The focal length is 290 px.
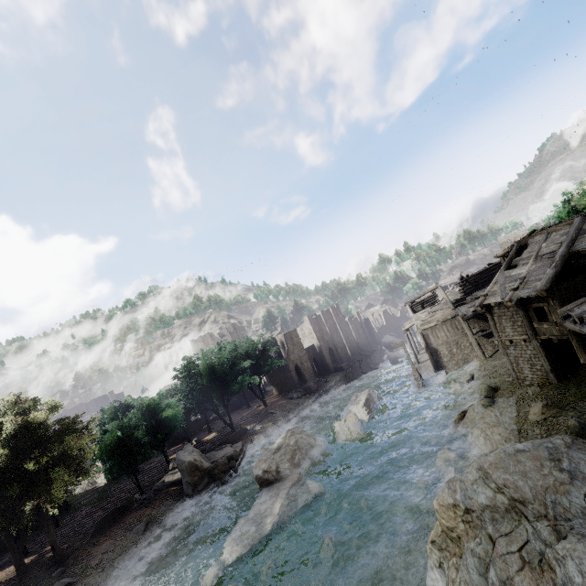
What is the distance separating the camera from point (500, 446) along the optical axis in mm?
15906

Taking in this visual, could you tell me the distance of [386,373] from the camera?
48969 mm

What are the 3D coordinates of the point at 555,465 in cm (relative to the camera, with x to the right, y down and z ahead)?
(858, 565, 959)

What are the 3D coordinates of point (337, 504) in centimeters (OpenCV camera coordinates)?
(293, 1401, 1936)

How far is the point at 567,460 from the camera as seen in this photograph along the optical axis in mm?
9648

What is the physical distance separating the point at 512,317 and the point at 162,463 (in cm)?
4093

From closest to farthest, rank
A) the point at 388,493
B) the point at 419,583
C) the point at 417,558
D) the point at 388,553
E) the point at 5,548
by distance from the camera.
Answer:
the point at 419,583 < the point at 417,558 < the point at 388,553 < the point at 388,493 < the point at 5,548

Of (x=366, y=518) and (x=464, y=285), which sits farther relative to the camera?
(x=464, y=285)

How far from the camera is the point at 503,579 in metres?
7.78

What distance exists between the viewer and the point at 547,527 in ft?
26.5

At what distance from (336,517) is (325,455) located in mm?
8154

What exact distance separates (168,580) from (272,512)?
696cm

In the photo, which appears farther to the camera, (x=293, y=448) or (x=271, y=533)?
(x=293, y=448)

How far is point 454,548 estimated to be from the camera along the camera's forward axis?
10.3 m

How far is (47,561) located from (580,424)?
34734 mm

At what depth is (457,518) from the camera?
10.3 m

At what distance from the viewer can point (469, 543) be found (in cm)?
956

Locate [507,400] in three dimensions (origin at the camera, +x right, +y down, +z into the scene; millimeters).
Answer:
(14622, 7327, 19953)

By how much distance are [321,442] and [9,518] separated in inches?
956

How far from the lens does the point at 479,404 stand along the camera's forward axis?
2088 cm

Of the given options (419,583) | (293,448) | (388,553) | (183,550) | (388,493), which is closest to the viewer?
(419,583)

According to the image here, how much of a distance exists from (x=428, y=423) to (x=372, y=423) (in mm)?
7348
